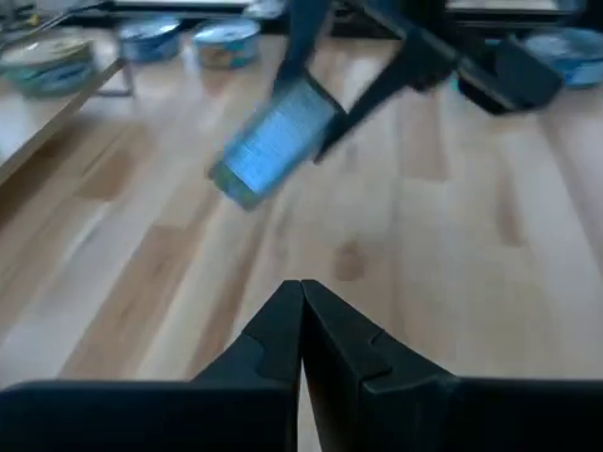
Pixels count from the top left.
Given the point at <467, 151> and the point at <202, 320>, the farther one from the lens is the point at <467, 151>.
The vector from the point at <121, 34> to the point at <122, 68> has a length of 9.0 cm.
The z-distance from the camera to the point at <121, 34> is 51.1 cm.
Ranking the point at <498, 190> and the point at <122, 68> by depth, the farther comes out as the point at <122, 68>.
Measured from the camera, the point at <392, 132> is 39.4 cm away.
The point at <467, 151> lies at a distance from the point at <498, 190> of about 5.4 cm.
The point at <520, 368> lies at roughly 22.6 cm from the camera.
